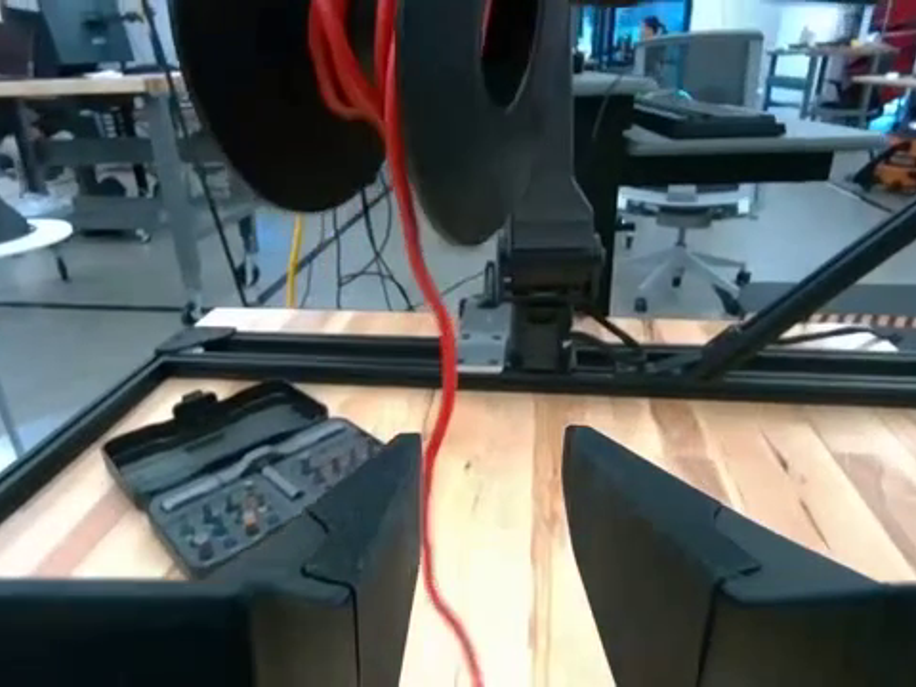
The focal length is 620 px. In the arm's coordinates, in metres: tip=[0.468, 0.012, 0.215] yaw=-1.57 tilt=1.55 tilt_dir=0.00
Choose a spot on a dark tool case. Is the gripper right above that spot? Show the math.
Dark tool case: at (239, 468)
Where the gripper would land: (501, 457)
Error right in the picture ~ -0.164 m
Error up in the picture ~ 0.281 m
Picture right, in the arm's axes = (cos(yaw), sin(yaw)) = (cos(-1.57), sin(-1.57)) = (0.001, -1.000)
Picture up, in the arm's axes = (-sin(yaw), cos(yaw)) = (1.000, 0.001)
Move = error right * picture right + error up * picture up = -0.164 * (0.001, -1.000) + 0.281 * (1.000, 0.001) = (0.281, 0.164) m
Goal = tip + move = (0.468, 0.012) + (0.281, 0.164) = (0.749, 0.176) m
Length of the move = sqrt(0.281**2 + 0.164**2) = 0.325 m
Lined up (within 0.02 m)? 0.325 >= 0.02, so no
